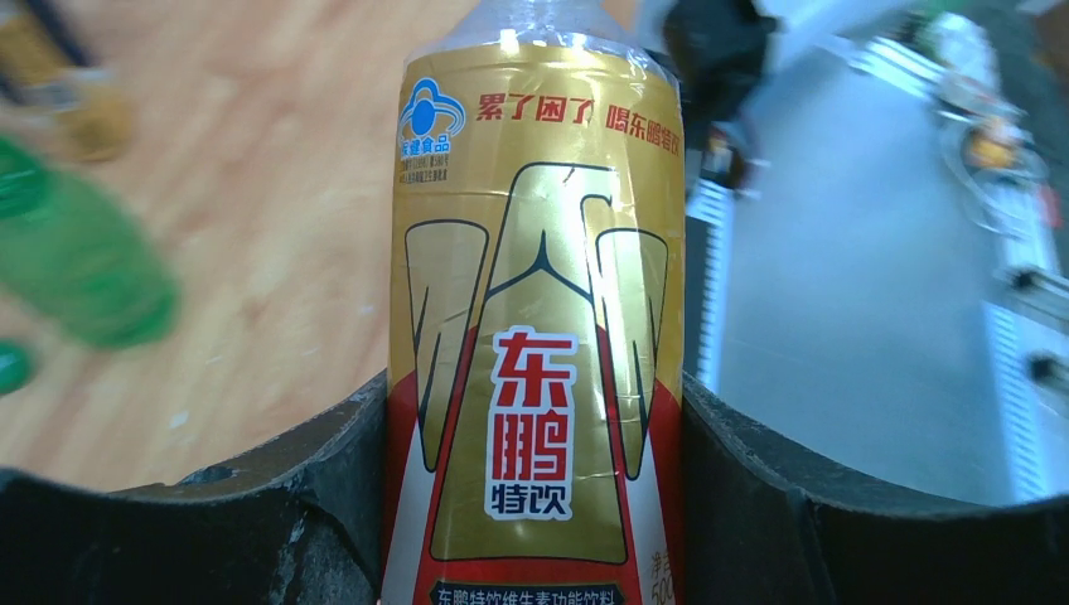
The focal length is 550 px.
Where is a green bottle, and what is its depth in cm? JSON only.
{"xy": [83, 270], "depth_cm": 23.3}
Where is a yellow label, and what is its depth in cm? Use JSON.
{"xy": [540, 201], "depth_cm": 9.3}
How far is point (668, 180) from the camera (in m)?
0.11
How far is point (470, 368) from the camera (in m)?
0.09
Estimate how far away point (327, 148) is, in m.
0.41
